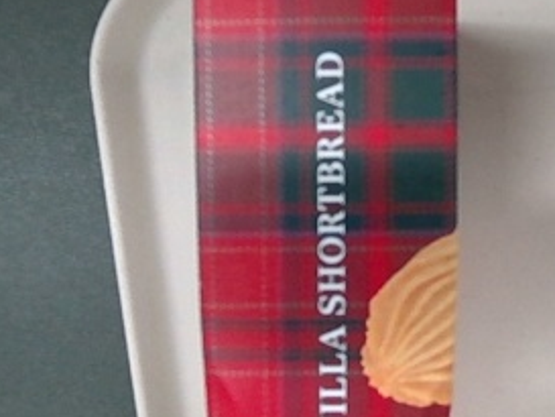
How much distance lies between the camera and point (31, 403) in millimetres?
239

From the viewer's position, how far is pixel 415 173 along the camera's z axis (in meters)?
0.11

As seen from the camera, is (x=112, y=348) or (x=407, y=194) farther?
(x=112, y=348)

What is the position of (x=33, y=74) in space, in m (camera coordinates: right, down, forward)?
(-0.068, -0.038, 0.234)

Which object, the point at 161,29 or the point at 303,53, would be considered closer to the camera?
the point at 303,53

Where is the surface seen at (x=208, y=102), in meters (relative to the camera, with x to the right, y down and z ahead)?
(-0.010, -0.016, 0.118)

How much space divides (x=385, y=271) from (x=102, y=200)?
13.5cm

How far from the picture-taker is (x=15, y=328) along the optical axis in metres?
0.24

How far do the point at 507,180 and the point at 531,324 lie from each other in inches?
1.63

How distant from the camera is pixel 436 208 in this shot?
0.11 meters

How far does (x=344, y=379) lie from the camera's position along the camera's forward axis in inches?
4.58

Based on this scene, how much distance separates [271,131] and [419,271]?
0.098 ft

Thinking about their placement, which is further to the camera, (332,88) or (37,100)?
(37,100)

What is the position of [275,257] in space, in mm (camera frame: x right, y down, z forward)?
(0, 7, 117)

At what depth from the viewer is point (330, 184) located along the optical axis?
0.380 ft

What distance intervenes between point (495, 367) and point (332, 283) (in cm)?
11.9

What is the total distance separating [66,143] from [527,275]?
0.14 meters

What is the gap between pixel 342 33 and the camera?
11.5 centimetres

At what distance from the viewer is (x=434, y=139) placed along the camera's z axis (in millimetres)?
114

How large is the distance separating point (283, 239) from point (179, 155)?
116mm

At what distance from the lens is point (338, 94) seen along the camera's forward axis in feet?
0.38
